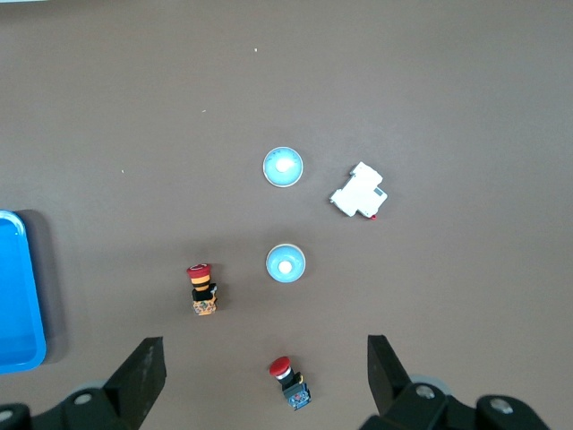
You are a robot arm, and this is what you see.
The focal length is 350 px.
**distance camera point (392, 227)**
0.565 metres

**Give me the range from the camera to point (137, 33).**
0.556 metres

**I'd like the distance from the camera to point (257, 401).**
0.586 metres

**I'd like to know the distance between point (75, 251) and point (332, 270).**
0.431 metres

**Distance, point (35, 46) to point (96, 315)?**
0.455 metres

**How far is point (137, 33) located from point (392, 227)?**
0.520 metres

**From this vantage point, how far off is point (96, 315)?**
0.583 metres

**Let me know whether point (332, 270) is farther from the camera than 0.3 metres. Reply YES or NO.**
YES

